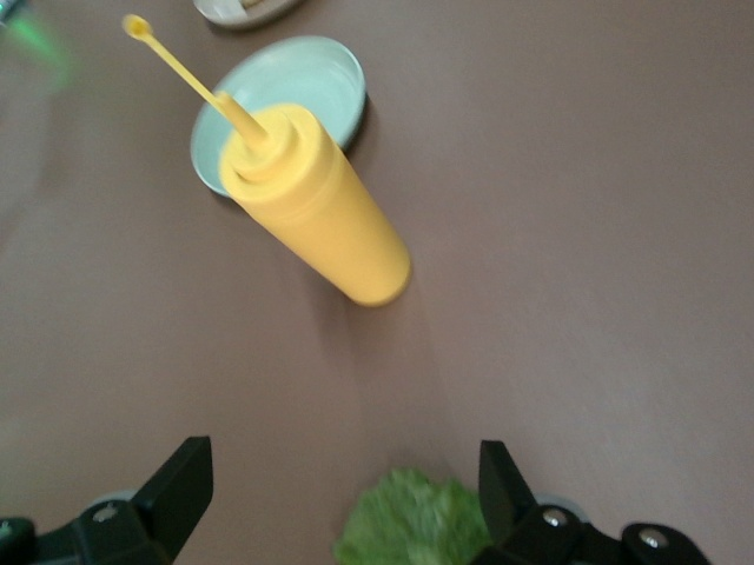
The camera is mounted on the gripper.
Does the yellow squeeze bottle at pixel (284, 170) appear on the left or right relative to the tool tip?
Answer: Confirmed: left.
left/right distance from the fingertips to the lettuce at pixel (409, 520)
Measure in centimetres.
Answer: From here, 3 cm to the right.
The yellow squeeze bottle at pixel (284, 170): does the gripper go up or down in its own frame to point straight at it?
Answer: Shift up.
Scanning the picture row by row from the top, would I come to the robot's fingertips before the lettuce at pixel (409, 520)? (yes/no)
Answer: Yes.
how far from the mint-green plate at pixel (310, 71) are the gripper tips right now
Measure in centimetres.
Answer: My estimate: 44 cm.
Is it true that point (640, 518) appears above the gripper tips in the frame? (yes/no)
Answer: No.
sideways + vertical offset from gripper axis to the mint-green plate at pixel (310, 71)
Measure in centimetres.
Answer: It's 6 cm to the left and 25 cm up.
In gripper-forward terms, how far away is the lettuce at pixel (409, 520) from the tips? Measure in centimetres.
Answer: Looks like 11 cm.
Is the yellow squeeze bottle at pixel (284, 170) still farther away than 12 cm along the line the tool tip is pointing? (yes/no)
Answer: no
